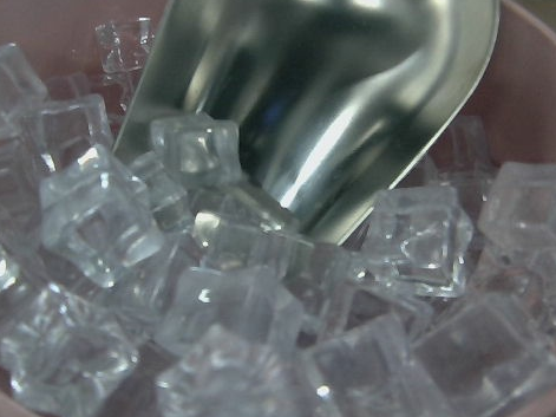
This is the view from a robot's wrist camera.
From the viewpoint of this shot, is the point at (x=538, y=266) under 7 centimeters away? No.
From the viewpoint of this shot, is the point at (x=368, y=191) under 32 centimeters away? Yes.
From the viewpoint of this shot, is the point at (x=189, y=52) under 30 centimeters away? Yes.
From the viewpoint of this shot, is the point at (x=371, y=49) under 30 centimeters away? Yes.
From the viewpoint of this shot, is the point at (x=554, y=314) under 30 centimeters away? Yes.
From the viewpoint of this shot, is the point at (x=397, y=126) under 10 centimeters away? No.
